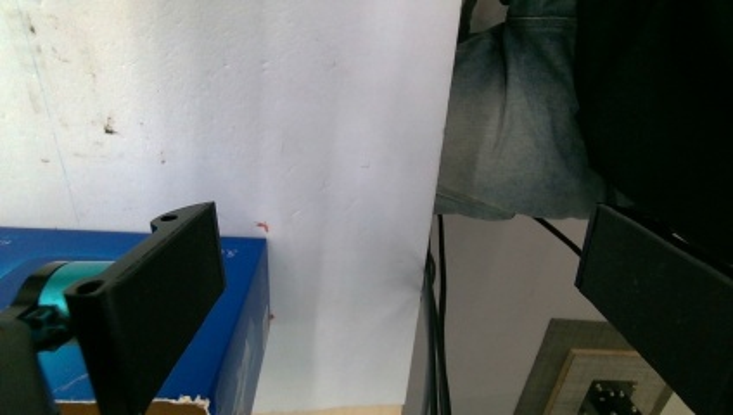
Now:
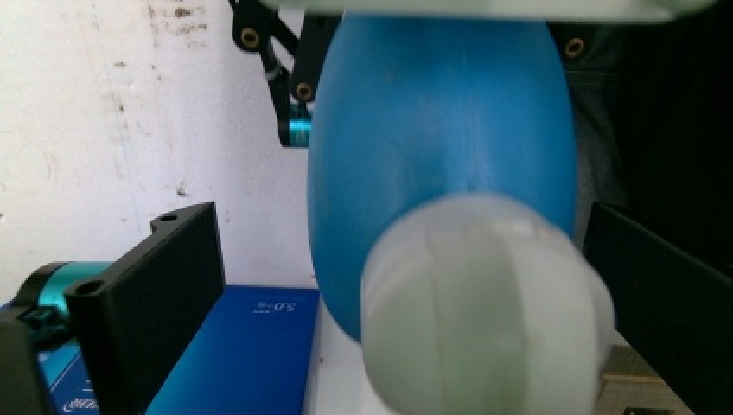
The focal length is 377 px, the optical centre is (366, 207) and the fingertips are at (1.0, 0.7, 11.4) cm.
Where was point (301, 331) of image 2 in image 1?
[241, 277]
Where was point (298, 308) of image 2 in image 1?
[239, 255]
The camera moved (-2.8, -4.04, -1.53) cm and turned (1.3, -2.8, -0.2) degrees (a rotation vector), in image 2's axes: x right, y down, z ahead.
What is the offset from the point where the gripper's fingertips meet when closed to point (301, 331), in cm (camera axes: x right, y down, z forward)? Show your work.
Match in image 1: (241, 277)
Lens distortion: small
Corrected for the turn = (241, 277) rotated by (-1.3, 2.8, 0.2) degrees = (260, 284)
Parallax in y = 284 - 331 = -47 px
Pixels from centre = 284 - 207 = 77 px
Depth = (focal length * move down - pixels from centre * move ahead) / parallax = (377 * (-4.04) - 77 * (-1.53)) / (-47) = (-1523.08 - (-117.81)) / (-47) = -1405.27 / (-47) = 29.9 cm
Right of the camera = (x - centre x) * depth / focal length = (301 - 366) * 29.9 / 377 = -5.2 cm
Down from the camera = (y - centre y) * depth / focal length = (331 - 207) * 29.9 / 377 = 9.8 cm
Offset = (right, down, depth) - fingertips = (-5.2, 9.8, 29.9) - (1.0, 0.7, 11.4) = (-6.2, 9.1, 18.5) cm
Is that point where the fingertips would close? no
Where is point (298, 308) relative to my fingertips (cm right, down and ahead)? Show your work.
Match in image 1: (239, 255)
Lens distortion: small
Corrected for the turn = (239, 255) rotated by (-1.3, 2.8, 0.2) degrees = (259, 263)
Parallax in y = 263 - 308 = -45 px
Pixels from centre = 263 - 207 = 56 px
Depth = (focal length * move down - pixels from centre * move ahead) / parallax = (377 * (-4.04) - 56 * (-1.53)) / (-45) = (-1523.08 - (-85.68)) / (-45) = -1437.4 / (-45) = 31.9 cm
Right of the camera = (x - centre x) * depth / focal length = (298 - 366) * 31.9 / 377 = -5.8 cm
Down from the camera = (y - centre y) * depth / focal length = (308 - 207) * 31.9 / 377 = 8.5 cm
Offset = (right, down, depth) - fingertips = (-5.8, 8.5, 31.9) - (1.0, 0.7, 11.4) = (-6.8, 7.8, 20.5) cm
Is that point where the fingertips would close? no
